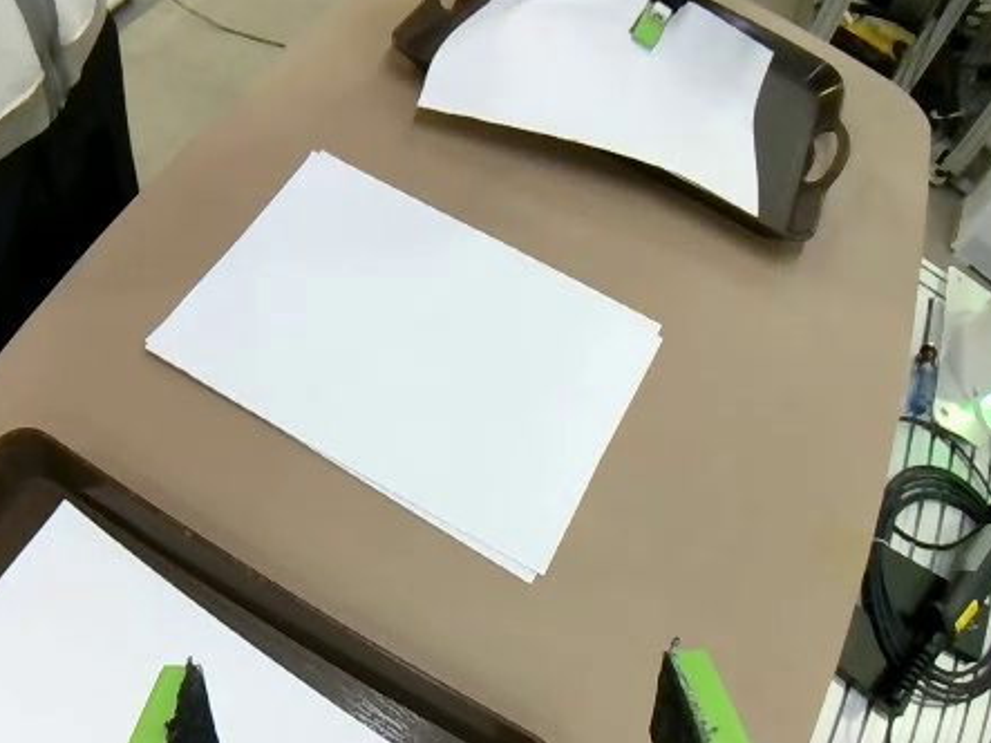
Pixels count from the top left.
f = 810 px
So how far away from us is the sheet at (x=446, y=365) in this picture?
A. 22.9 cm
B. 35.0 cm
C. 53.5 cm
C.
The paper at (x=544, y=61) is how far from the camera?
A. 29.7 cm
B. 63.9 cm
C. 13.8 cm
B.
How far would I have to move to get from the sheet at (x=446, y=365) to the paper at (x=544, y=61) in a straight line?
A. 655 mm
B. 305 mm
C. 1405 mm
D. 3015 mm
B.
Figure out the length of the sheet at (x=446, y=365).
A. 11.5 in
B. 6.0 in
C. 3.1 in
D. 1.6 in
A.
